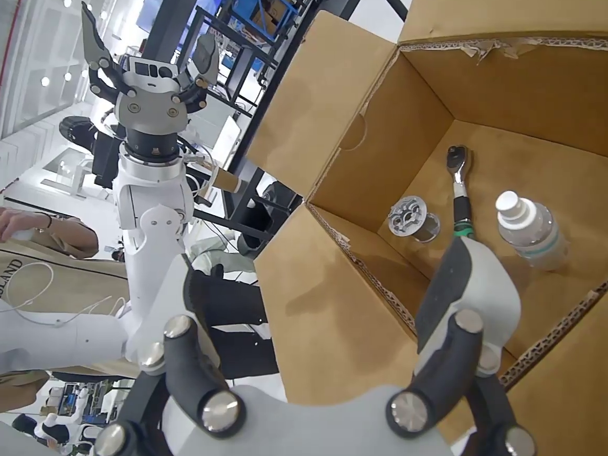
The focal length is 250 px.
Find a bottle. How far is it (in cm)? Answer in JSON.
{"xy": [528, 224], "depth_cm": 18.4}
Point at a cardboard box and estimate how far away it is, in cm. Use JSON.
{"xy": [567, 123], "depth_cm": 22.6}
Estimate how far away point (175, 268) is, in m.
0.103
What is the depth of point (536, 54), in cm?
17.8
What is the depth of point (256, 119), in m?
0.888
